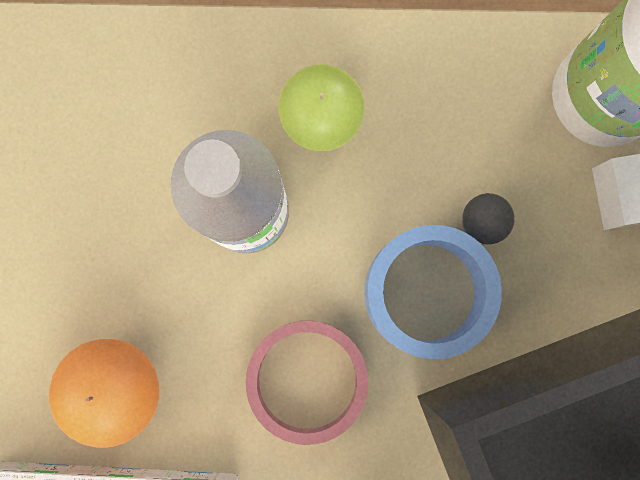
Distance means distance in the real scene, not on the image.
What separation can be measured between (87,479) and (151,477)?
47 mm

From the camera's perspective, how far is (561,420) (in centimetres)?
64.5

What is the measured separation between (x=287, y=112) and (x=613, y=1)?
95.9 cm

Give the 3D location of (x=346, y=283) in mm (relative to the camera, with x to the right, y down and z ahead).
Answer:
(21, 35, 656)

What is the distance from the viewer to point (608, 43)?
53.8 cm

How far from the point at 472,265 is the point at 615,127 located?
145 millimetres

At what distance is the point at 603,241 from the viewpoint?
2.163 ft

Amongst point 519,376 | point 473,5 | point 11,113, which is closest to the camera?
point 519,376

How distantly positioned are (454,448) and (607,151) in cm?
29.4

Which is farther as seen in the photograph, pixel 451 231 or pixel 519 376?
pixel 451 231

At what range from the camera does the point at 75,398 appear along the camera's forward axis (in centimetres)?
57.8

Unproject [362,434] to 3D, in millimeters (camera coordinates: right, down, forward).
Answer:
(33, 152, 647)

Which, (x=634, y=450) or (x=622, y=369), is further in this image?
(x=634, y=450)

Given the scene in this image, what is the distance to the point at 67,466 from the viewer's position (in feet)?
2.095

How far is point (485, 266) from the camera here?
60.9 centimetres

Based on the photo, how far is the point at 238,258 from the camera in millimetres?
658

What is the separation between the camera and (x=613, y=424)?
64.5 cm
